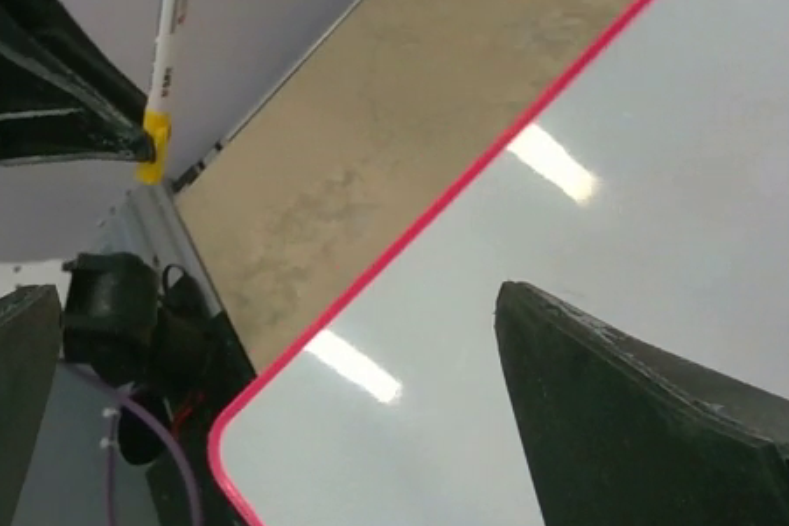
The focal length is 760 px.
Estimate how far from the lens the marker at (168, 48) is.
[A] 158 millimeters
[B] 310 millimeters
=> B
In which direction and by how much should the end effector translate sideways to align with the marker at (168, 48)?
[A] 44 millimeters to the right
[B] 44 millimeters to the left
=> B
